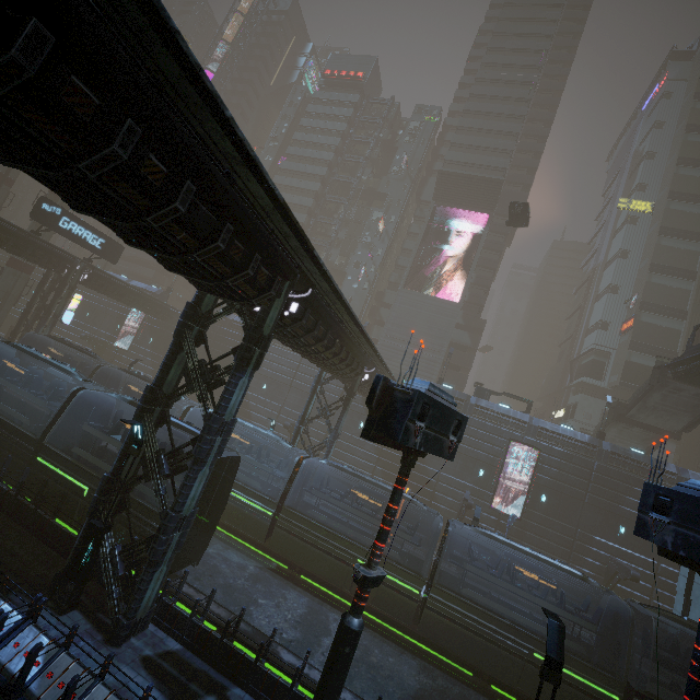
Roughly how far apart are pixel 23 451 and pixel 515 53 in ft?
244

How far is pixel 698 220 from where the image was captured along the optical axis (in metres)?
49.8

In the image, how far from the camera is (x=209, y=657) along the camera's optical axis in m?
10.2

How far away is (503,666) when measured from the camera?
1520 cm

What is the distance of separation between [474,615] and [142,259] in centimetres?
7377

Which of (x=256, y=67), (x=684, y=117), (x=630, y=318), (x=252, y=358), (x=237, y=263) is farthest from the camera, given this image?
(x=256, y=67)

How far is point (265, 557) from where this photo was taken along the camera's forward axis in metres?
19.4

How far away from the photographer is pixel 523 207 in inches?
1331

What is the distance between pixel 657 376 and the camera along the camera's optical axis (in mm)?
30125

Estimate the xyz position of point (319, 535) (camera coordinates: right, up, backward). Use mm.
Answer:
(-1560, -9617, -18156)

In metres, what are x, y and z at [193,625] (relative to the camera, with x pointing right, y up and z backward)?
(-4.76, -8.34, -10.61)

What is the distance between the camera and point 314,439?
37.3m

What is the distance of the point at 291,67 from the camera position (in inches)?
2931

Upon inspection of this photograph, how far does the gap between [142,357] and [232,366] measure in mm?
40343

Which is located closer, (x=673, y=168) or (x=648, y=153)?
(x=673, y=168)

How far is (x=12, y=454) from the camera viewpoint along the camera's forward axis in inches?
617

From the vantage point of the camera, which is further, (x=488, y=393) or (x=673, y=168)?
(x=673, y=168)

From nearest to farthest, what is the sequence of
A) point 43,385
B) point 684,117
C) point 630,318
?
point 43,385, point 630,318, point 684,117

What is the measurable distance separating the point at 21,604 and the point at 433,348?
44.0m

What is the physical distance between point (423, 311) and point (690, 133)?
49.5m

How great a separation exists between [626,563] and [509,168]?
174 ft

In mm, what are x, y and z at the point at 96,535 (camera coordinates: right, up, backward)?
(-7404, -5421, -10234)
